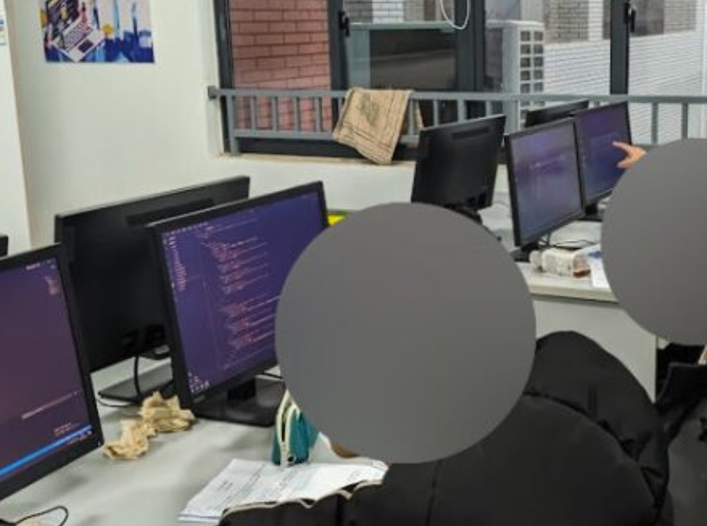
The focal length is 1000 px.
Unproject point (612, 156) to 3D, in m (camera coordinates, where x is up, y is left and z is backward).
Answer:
(0.39, -0.96, -3.59)

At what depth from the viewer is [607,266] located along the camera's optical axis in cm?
78

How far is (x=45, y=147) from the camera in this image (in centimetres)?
515

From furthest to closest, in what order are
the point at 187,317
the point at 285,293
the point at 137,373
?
the point at 137,373 > the point at 187,317 > the point at 285,293

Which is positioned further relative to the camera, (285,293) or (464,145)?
(464,145)

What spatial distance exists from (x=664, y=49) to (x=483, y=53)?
2.54 ft

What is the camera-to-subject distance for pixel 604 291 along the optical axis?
286 cm

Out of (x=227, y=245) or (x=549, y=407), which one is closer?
(x=549, y=407)

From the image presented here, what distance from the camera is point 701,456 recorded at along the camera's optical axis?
0.97 meters

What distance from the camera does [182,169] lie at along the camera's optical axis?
4818 mm

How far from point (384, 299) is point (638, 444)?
44cm

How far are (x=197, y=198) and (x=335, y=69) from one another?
249cm

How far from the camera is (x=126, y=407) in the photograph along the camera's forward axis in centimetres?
207

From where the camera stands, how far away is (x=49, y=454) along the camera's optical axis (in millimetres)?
1558

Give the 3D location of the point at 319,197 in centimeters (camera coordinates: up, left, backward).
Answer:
(14, 7, -205)

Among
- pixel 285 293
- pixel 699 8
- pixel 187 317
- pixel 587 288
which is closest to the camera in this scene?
pixel 285 293

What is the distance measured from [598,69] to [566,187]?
943 millimetres

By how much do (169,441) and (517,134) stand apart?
1.62 metres

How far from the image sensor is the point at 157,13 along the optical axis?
470 centimetres

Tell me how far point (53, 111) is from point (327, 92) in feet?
4.74

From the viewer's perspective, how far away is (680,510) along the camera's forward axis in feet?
3.11

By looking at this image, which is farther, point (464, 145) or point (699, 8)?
point (699, 8)

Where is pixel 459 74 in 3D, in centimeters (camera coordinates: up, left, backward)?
(82, -47, -430)
